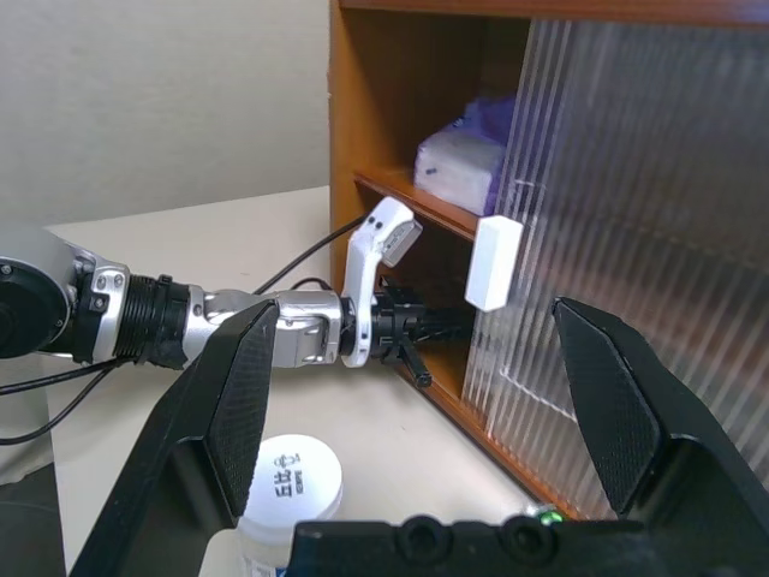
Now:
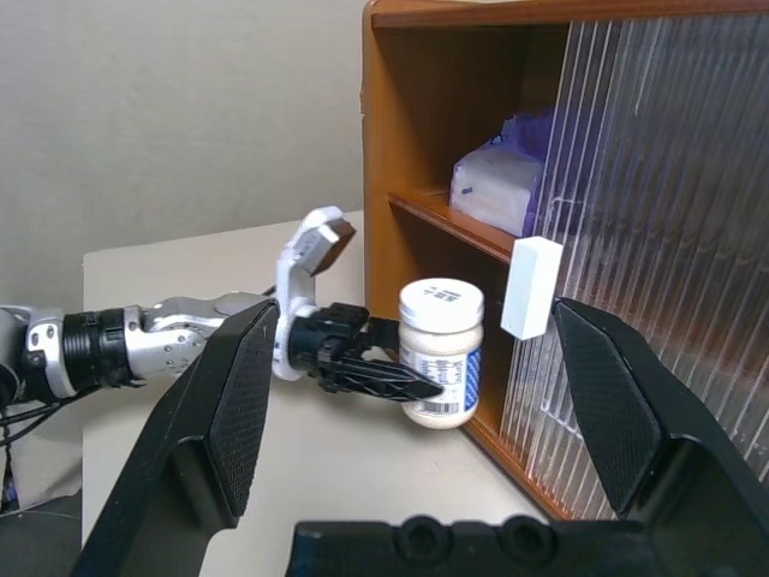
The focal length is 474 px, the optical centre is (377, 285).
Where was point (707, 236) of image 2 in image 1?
[647, 217]
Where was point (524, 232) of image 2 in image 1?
[485, 211]
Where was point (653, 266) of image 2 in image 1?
[601, 244]
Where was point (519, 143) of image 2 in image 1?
[481, 127]
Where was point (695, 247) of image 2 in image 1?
[637, 227]
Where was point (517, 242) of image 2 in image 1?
[481, 221]
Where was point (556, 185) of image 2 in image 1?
[517, 169]
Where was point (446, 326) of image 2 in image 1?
moved
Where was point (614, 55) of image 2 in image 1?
[572, 52]
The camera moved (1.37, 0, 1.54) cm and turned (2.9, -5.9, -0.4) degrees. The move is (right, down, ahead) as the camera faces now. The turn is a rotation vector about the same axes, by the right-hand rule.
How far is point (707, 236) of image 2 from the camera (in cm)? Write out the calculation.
Match in image 1: (647, 217)
Lens distortion: small
With the camera's turn undone = (647, 217) rotated by (-2.9, 5.9, 0.4) degrees = (714, 240)
Parallax in x = 714 − 707 = 7 px, too small to triangulate
Depth by eye ≈ 19.3 cm
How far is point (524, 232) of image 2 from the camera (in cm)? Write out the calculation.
Match in image 1: (485, 211)
Lens distortion: small
With the camera's turn undone = (485, 211) rotated by (-2.9, 5.9, 0.4) degrees = (537, 235)
Parallax in x = 537 − 524 = 13 px
Pixels from centre = 537 − 377 = 160 px
Depth = (focal length × move right − pixels from centre × move ahead) / parallax = (474 × 1.37 − 160 × 1.54) / 13 = (649.38 − 246.4) / 13 = 402.98 / 13 = 31.0 cm
